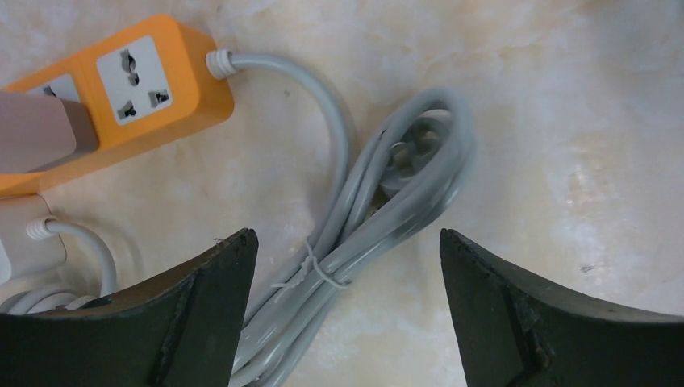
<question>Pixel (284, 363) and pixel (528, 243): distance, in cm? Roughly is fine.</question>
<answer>13 centimeters</answer>
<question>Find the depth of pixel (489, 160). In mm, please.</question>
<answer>167 millimeters</answer>
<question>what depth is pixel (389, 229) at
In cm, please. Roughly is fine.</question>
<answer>14 centimeters</answer>
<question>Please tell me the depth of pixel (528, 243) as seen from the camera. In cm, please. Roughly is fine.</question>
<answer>17 centimeters</answer>
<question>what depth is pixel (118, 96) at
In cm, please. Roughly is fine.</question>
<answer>17 centimeters</answer>
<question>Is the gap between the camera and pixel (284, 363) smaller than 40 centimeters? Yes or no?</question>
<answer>yes</answer>
